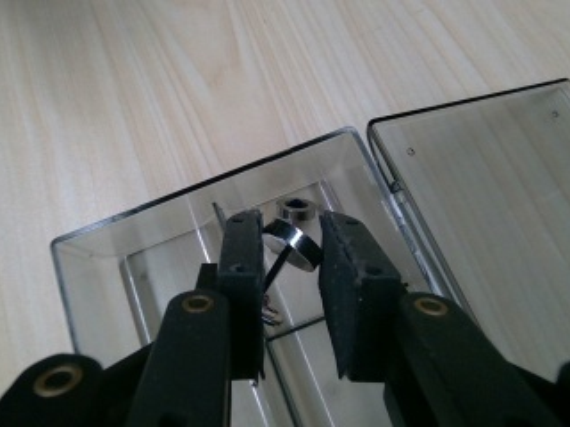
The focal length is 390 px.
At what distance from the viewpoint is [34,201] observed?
18.9 cm

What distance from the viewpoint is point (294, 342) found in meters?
0.171

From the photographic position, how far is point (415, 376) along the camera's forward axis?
63mm

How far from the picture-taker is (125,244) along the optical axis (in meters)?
0.168

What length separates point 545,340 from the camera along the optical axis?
0.174 m

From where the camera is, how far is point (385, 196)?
0.476 ft

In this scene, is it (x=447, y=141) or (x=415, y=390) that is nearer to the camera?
(x=415, y=390)

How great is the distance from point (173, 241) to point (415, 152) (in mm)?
127

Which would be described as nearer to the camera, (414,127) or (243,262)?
(243,262)

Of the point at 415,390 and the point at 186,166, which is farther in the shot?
the point at 186,166

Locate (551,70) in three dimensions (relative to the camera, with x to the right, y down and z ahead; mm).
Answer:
(136, -74, 209)

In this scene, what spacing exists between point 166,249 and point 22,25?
17.0 cm

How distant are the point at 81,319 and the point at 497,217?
0.185m

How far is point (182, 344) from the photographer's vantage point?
0.190ft

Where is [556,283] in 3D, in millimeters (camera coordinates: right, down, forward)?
(119, 31, 180)

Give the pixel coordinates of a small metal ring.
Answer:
(298, 212)

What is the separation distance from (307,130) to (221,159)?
0.151 feet

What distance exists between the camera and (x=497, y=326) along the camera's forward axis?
17.5 cm

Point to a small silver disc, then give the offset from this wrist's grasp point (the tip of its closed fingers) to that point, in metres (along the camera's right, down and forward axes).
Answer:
[291, 244], offset (0.002, 0.001, -0.014)
